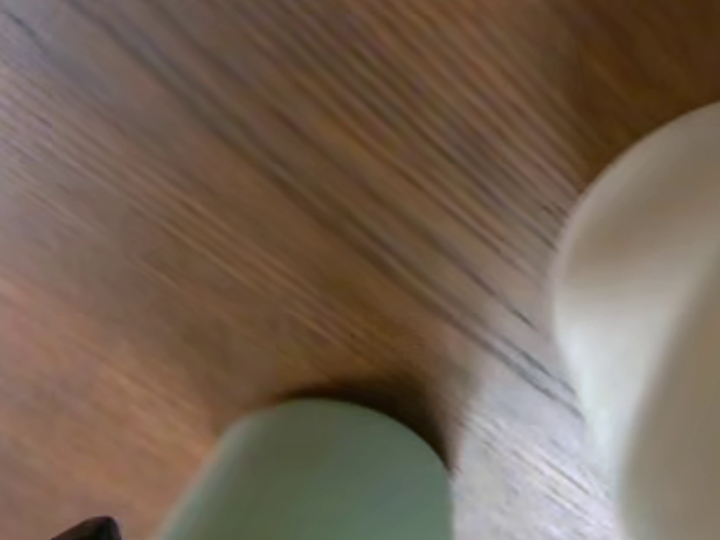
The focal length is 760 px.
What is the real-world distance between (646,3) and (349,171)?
0.060m

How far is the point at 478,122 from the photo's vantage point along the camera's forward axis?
13.2 cm

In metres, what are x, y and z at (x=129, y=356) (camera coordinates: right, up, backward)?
(-0.051, -0.020, -0.185)

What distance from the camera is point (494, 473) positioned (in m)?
0.182

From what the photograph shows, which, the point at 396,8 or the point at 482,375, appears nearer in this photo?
the point at 396,8

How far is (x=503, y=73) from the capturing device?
0.127 metres

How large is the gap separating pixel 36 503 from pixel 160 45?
0.482 feet

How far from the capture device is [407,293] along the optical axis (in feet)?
0.516

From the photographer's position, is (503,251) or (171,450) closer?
(503,251)

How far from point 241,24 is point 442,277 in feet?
0.193

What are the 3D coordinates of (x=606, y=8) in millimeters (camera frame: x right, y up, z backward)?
(39, 42, -116)

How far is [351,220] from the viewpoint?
0.493 ft

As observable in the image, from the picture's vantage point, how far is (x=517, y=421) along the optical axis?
0.561 feet

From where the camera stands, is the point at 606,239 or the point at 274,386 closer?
the point at 606,239

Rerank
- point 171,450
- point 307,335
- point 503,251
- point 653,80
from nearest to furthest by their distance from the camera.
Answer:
1. point 653,80
2. point 503,251
3. point 307,335
4. point 171,450

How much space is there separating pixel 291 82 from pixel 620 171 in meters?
0.059

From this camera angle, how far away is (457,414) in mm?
174

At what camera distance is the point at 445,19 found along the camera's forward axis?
0.124 meters

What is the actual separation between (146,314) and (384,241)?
0.059 meters

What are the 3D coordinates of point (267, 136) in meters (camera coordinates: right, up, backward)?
(-0.016, 0.024, -0.144)

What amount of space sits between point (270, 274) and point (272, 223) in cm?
1.3

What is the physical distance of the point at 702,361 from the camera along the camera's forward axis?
0.093m

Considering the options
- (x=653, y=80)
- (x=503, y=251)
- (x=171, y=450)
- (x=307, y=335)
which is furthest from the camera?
(x=171, y=450)
